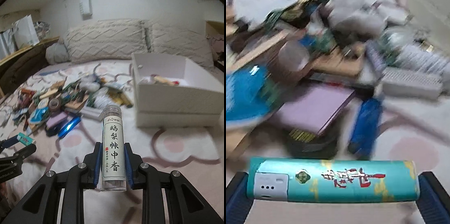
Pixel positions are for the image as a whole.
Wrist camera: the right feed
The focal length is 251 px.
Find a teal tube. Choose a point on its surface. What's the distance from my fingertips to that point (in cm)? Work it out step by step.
Where the fingertips would meet: at (331, 174), depth ~ 13.1 cm
Teal tube: at (333, 181), depth ~ 10.7 cm
Forward = object depth - fingertip depth = 10.7 - 13.1 = -2.4 cm
Right of the fingertips ~ 0.1 cm
Down from the fingertips ~ -0.3 cm
Straight-line distance = sqrt(forward**2 + right**2 + down**2) = sqrt((-2.4)**2 + 0.1**2 + (-0.3)**2) = 2.4 cm
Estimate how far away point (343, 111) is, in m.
0.24
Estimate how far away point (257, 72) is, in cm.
22.3
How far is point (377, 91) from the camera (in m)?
0.26
